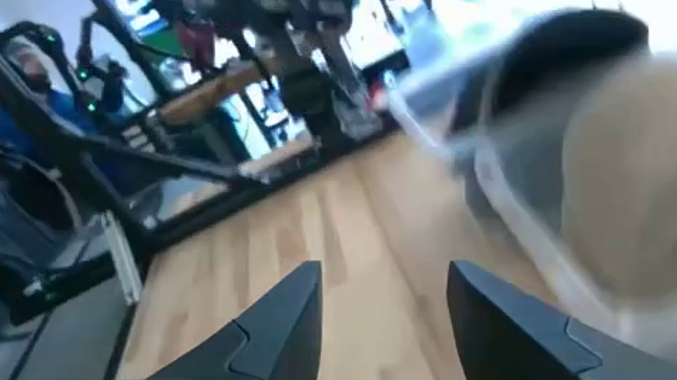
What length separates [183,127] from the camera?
1.737 meters

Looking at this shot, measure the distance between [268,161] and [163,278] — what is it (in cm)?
27.7

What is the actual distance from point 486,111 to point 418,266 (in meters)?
0.194

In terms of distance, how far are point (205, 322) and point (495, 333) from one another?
54.1cm

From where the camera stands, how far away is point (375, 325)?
444mm

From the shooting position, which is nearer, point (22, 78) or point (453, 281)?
point (453, 281)

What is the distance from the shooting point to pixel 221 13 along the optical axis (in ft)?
1.643

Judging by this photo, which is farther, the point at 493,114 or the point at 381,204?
the point at 381,204

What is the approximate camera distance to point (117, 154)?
69.2cm

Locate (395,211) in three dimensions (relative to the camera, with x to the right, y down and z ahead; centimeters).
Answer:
(7.2, 2.7, 57.9)

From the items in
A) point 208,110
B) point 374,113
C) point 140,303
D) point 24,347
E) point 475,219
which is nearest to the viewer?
point 475,219

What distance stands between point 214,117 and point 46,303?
1.077 metres

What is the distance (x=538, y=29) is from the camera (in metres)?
0.311

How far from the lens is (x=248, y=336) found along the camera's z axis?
68 mm

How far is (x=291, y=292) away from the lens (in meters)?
0.086

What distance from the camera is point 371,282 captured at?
1.622 ft

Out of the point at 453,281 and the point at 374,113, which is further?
the point at 374,113

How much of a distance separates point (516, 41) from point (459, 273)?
0.266m

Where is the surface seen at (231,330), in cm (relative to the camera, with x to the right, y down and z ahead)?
(-1.6, 2.1, 7.0)

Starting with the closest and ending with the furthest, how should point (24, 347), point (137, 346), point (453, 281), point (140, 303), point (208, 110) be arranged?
point (453, 281), point (137, 346), point (140, 303), point (208, 110), point (24, 347)

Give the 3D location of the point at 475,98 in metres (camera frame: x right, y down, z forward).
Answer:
(0.121, -0.080, 0.411)

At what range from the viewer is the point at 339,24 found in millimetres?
535

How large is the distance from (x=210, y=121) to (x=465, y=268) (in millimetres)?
1762
